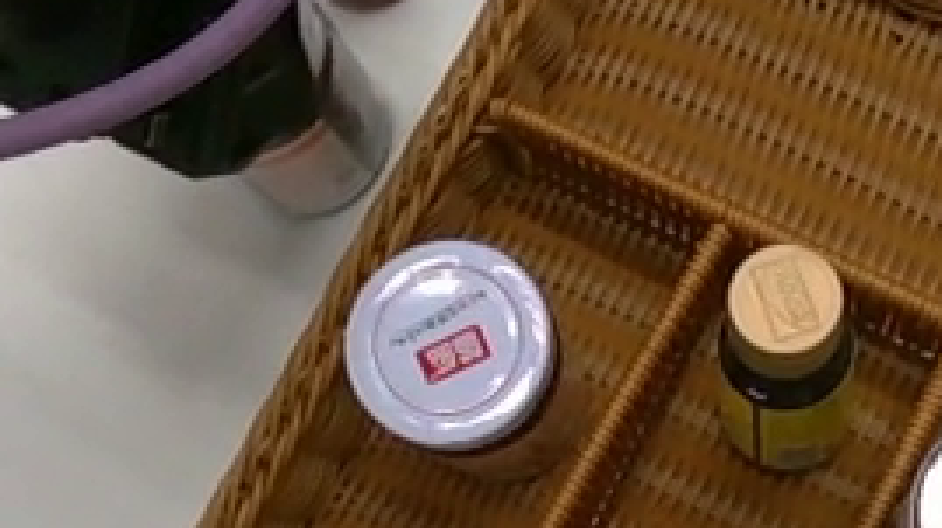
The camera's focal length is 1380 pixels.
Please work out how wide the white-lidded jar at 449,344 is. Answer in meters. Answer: ~0.063 meters.
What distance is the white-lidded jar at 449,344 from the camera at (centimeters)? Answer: ~40.0 centimeters.
